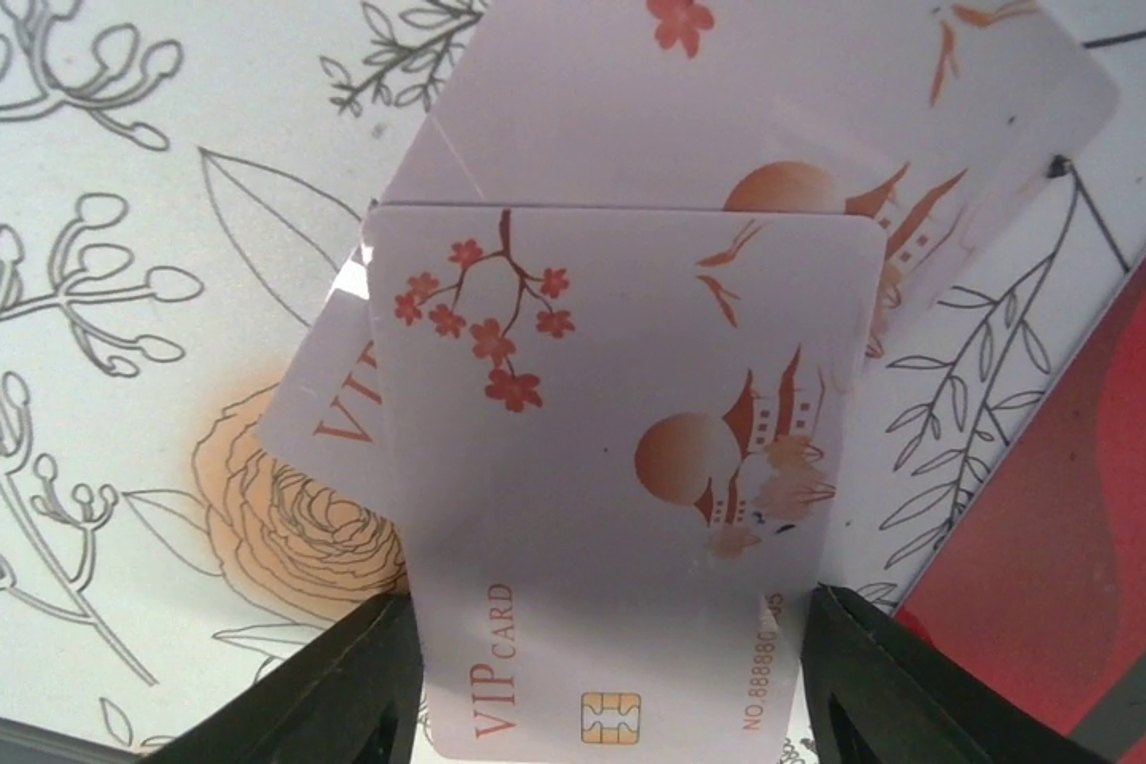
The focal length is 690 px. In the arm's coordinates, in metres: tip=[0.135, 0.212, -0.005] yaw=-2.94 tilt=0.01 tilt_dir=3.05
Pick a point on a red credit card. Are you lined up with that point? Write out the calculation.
Red credit card: at (1092, 596)
Going straight down, the gripper lands at: (620, 631)
Gap right in the picture ≈ 0.064 m
Gap up in the picture ≈ 0.005 m
Picture right, in the arm's axes = (cos(yaw), sin(yaw)) = (cos(-2.94), sin(-2.94)) = (-0.980, -0.200)
Picture up, in the arm's axes = (-sin(yaw), cos(yaw)) = (0.200, -0.980)
Move = gap right × picture right + gap up × picture up = 0.064 × (-0.980, -0.200) + 0.005 × (0.200, -0.980) = (-0.062, -0.018) m
New position = tip + move = (0.135, 0.212) + (-0.062, -0.018) = (0.073, 0.194) m
Length of the move = √((-0.062)² + (-0.018)²) = 0.065 m
Lined up (within 0.02 m)? 0.065 ≥ 0.02, so no
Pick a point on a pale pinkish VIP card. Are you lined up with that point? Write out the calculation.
Pale pinkish VIP card: at (619, 349)
Going straight down, the gripper lands at: (620, 631)
Gap right in the picture ≈ 0.001 m
Gap up in the picture ≈ 0.043 m
Picture right, in the arm's axes = (cos(yaw), sin(yaw)) = (cos(-2.94), sin(-2.94)) = (-0.980, -0.200)
Picture up, in the arm's axes = (-sin(yaw), cos(yaw)) = (0.200, -0.980)
Move = gap right × picture right + gap up × picture up = 0.001 × (-0.980, -0.200) + 0.043 × (0.200, -0.980) = (0.008, -0.042) m
New position = tip + move = (0.135, 0.212) + (0.008, -0.042) = (0.143, 0.170) m
Length of the move = √(0.008² + (-0.042)²) = 0.043 m
Lined up (within 0.02 m)? 0.043 ≥ 0.02, so no
